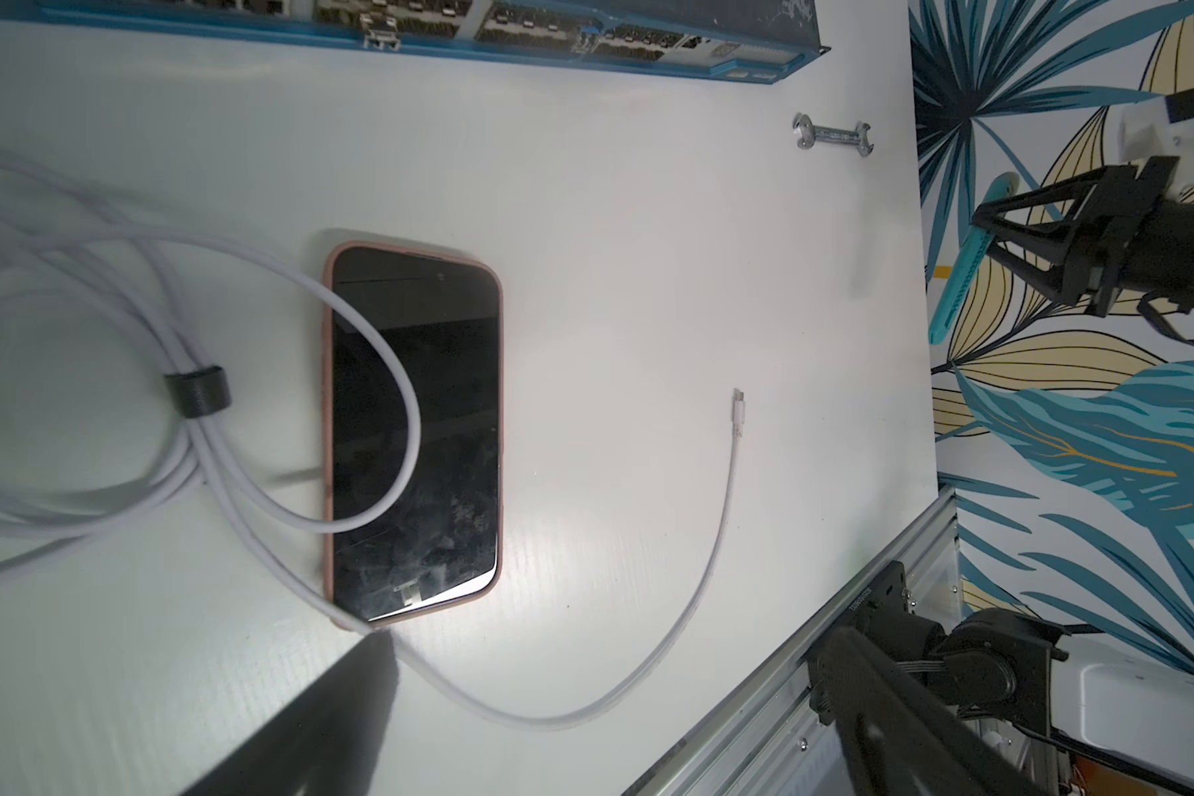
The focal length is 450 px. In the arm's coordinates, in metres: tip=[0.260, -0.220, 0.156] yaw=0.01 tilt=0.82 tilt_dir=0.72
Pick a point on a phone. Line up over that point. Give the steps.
Phone: pixel (418, 562)
Going straight down, the gripper lands at: (423, 524)
Gap right in the image ≈ -0.002 m
Gap up in the image ≈ -0.015 m
Image right, in the arm's axes = (cos(yaw), sin(yaw)) = (cos(0.01), sin(0.01)) = (1.000, 0.010)
Image up, in the arm's axes = (-sin(yaw), cos(yaw)) = (-0.010, 1.000)
Move = gap right · image right + gap up · image up = -0.002 · (1.000, 0.010) + (-0.015) · (-0.010, 1.000) = (-0.002, -0.015) m
New position = tip + move = (0.260, -0.220) + (-0.002, -0.015) = (0.258, -0.235) m
Distance to move = √((-0.002)² + (-0.015)²) = 0.015 m
Already lined up (within 0.02 m)? 0.015 < 0.02, so yes
